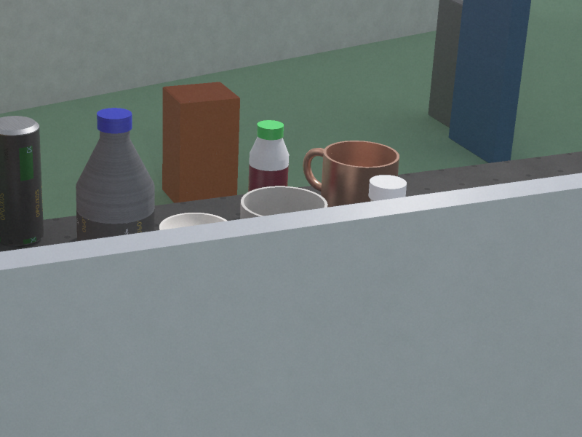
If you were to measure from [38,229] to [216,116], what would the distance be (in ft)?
7.921

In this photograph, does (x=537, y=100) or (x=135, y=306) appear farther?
(x=537, y=100)

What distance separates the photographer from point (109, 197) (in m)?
1.021

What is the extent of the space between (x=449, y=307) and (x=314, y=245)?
10.5cm

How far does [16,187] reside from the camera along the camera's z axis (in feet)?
4.105

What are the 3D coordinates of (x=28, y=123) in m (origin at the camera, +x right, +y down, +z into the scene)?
(-0.276, -0.100, 1.250)

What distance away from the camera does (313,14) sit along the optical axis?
538.8 centimetres

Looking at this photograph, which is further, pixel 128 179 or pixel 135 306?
pixel 128 179

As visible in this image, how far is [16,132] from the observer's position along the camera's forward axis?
1229 mm

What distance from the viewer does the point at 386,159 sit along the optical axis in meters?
1.411

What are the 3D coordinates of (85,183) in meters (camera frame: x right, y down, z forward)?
(-0.178, -0.031, 1.030)

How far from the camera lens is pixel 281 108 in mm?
4728

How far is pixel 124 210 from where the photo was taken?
3.369 feet

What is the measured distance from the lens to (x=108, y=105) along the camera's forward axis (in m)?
4.660

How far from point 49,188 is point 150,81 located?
1171mm

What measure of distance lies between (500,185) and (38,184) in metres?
0.696

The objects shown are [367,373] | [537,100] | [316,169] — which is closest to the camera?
[367,373]

